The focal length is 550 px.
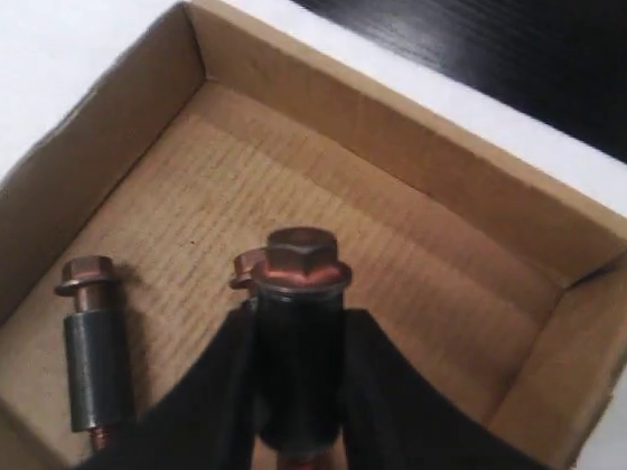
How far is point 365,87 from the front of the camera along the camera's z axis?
0.17 meters

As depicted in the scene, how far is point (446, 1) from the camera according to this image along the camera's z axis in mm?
220

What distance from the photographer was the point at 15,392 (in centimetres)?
18.3

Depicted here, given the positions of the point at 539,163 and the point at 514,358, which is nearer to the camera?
the point at 514,358

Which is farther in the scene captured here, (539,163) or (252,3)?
(252,3)

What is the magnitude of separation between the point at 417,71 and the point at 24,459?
18.6 centimetres

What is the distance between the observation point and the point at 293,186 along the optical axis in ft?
0.65

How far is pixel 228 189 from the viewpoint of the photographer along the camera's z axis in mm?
199

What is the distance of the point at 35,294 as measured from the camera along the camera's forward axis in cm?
19.1

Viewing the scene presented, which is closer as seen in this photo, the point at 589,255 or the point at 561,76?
the point at 589,255

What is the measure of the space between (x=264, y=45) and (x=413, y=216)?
0.08m

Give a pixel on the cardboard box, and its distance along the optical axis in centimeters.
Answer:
[86,179], 18.7 centimeters

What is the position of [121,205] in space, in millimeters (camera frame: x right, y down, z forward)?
(-70, -11, 199)

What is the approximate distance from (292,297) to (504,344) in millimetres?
103

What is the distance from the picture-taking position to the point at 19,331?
188 millimetres

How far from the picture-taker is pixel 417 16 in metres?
0.22

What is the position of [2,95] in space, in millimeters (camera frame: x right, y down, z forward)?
(-125, -56, 215)

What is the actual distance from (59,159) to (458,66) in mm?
149
